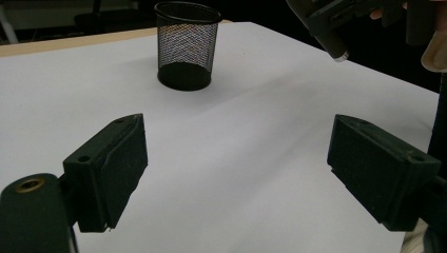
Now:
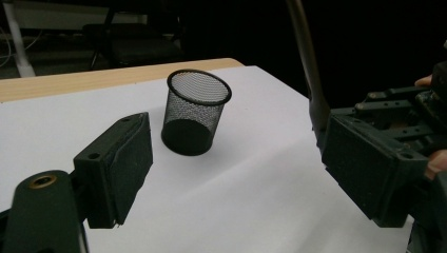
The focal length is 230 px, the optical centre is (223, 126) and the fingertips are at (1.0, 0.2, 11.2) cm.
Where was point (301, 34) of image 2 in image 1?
out of view
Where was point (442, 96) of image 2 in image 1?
out of view
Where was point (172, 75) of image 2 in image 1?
[159, 4]
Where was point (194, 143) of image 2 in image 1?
[191, 80]
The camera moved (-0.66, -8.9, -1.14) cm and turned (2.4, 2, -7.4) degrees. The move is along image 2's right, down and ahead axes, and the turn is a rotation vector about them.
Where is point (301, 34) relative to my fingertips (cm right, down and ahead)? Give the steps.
Same point in image 1: out of view, so can't triangulate
Depth by eye: about 14.5 cm
Right of the camera = (x - centre x) * depth / focal length = (301 - 223) * 14.5 / 230 = 4.9 cm
Down from the camera = (y - centre y) * depth / focal length = (34 - 126) * 14.5 / 230 = -5.8 cm
Offset = (right, down, depth) - fingertips = (4.9, -5.8, 14.5) - (1.0, 0.2, 11.2) = (3.9, -6.0, 3.3) cm
Would the fingertips close on that exact spot? no
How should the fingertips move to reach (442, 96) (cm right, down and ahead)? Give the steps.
Same point in image 1: out of view, so can't triangulate
Depth by eye: about 20.0 cm
Right of the camera: about 19.3 cm
Down from the camera: about -2.6 cm
Offset = (right, down, depth) - fingertips = (19.3, -2.6, 20.0) - (1.0, 0.2, 11.2) = (18.3, -2.8, 8.8) cm
Would the fingertips close on that exact spot? no
